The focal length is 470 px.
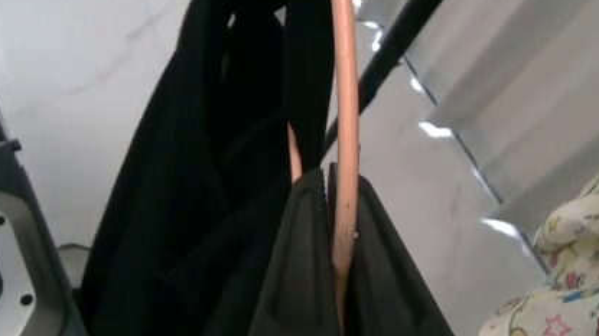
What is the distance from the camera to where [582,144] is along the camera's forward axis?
120.5 cm

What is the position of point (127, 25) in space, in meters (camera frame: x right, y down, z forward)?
(-0.506, -0.420, 1.379)

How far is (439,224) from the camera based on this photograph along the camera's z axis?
4.593 feet

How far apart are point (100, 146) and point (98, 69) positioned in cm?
24.9

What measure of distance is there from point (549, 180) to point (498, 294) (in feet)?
1.147

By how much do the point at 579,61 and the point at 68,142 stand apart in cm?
128.0

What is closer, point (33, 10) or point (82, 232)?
point (82, 232)

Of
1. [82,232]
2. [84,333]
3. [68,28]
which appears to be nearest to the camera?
[84,333]

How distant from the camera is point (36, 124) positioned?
1.139 meters

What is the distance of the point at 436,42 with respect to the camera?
1.576 m

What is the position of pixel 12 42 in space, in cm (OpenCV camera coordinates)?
(-77.7, -34.0, 124.8)

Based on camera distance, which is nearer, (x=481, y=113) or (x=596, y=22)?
(x=596, y=22)

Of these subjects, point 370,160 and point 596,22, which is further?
point 370,160

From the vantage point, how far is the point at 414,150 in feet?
5.028

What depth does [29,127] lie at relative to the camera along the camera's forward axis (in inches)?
44.41

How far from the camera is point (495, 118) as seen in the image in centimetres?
144.2

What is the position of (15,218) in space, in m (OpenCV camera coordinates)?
(-0.202, 0.036, 0.323)

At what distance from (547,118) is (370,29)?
0.754 m

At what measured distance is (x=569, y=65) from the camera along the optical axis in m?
1.201

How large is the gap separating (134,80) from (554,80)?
44.23 inches

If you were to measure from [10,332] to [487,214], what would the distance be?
1.406m

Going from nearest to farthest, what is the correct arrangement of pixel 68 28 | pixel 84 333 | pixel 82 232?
pixel 84 333 → pixel 82 232 → pixel 68 28

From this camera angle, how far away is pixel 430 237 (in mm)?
1371
